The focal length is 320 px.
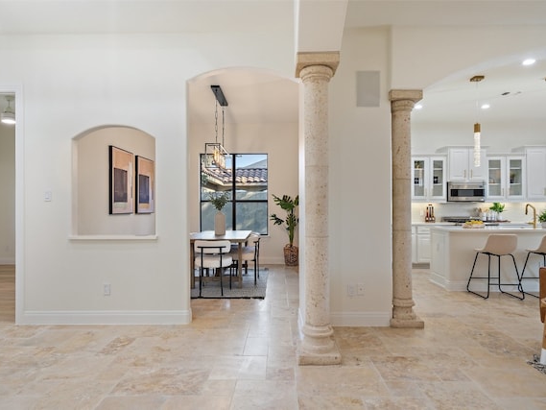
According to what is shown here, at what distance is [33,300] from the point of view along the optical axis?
3.54 m

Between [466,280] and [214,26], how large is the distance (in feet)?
16.0

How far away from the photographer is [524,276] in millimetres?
4889

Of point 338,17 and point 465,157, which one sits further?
point 465,157

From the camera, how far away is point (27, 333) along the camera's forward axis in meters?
3.27

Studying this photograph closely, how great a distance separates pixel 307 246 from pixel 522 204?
6857 millimetres

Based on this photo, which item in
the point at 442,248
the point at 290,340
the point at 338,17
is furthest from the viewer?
the point at 442,248

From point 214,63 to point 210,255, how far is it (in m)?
2.66

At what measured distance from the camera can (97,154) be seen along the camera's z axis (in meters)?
5.21

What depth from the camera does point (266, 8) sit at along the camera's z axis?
3.07 m

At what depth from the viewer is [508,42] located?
11.0 ft

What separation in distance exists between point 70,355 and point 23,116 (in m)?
2.61

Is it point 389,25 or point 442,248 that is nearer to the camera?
point 389,25

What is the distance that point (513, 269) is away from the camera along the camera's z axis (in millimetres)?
4870

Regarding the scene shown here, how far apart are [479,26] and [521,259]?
11.4 ft

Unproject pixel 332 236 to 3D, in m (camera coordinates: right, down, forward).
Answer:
(0.64, 0.34, 3.48)

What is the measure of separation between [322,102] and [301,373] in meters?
2.18

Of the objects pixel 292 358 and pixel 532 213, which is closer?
pixel 292 358

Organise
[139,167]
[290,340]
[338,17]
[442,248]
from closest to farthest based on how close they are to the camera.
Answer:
[338,17] → [290,340] → [442,248] → [139,167]

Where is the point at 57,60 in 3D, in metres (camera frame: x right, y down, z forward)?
(-2.38, -1.59, 3.57)

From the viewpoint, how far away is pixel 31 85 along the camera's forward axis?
11.7 feet

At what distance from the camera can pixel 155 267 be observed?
3541 millimetres

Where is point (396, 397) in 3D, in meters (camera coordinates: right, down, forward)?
(0.83, 1.29, 2.17)
